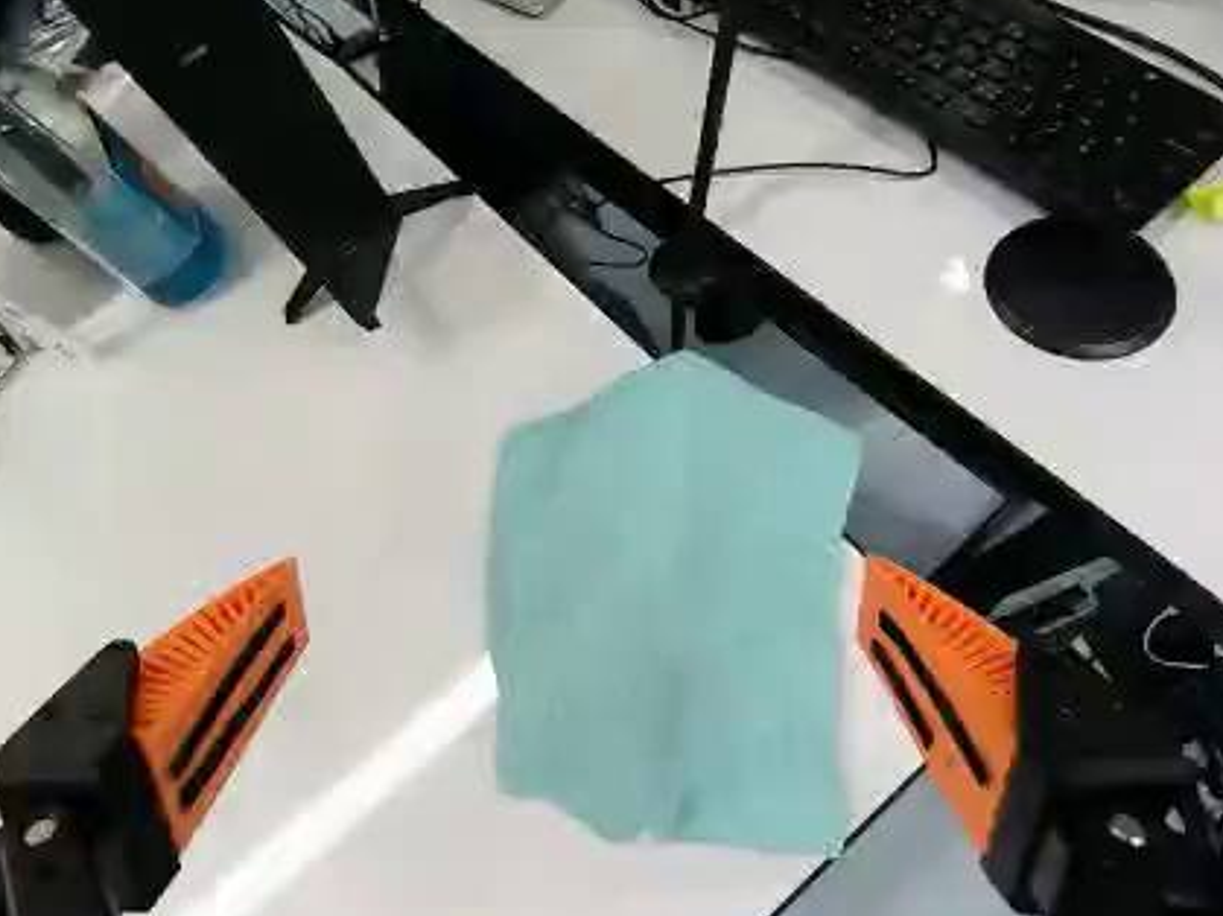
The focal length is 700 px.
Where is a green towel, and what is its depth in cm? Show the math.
Position in the image: (675, 599)
Edges: (668, 842), (674, 355)
Apparent size = sqrt((674 - 668)^2 + (842 - 355)^2) = 487 px
Physical size: about 23.4 cm
Distance = focal length * physical size / apparent size = 700 * 23.4 / 487 = 33.6 cm
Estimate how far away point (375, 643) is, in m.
0.376
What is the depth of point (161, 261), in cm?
45.6
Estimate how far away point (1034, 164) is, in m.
0.380
